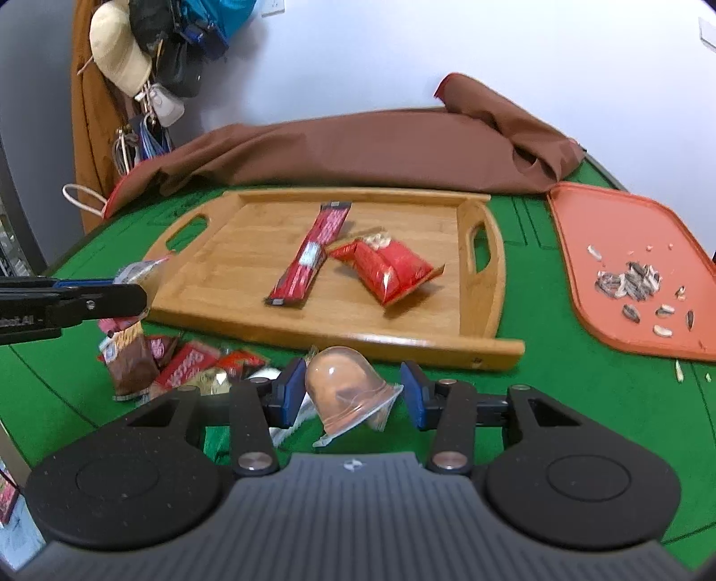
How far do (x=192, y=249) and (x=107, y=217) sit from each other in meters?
0.360

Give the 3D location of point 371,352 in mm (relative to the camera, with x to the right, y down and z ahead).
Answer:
(12, 46, 224)

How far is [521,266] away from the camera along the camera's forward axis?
1.021ft

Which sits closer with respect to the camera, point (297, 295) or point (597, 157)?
point (297, 295)

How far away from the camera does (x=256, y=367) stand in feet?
0.711

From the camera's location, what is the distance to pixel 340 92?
0.909 m

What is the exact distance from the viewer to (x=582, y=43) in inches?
22.64

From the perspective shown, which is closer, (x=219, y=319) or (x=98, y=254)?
(x=219, y=319)

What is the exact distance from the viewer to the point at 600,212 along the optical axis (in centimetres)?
38.2

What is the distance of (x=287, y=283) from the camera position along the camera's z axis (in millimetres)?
283

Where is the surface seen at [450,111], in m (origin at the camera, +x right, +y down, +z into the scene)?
(0.219, -0.391, 0.662)

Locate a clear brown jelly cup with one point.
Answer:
(347,386)

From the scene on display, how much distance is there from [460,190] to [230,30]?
0.874 metres

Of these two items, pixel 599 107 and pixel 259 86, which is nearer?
pixel 599 107

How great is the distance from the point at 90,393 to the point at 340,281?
0.847 feet

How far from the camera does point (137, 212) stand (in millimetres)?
546

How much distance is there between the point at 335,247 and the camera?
29.0 cm

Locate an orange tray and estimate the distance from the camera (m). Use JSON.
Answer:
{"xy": [627, 250], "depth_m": 0.306}

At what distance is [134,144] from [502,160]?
3.317 ft
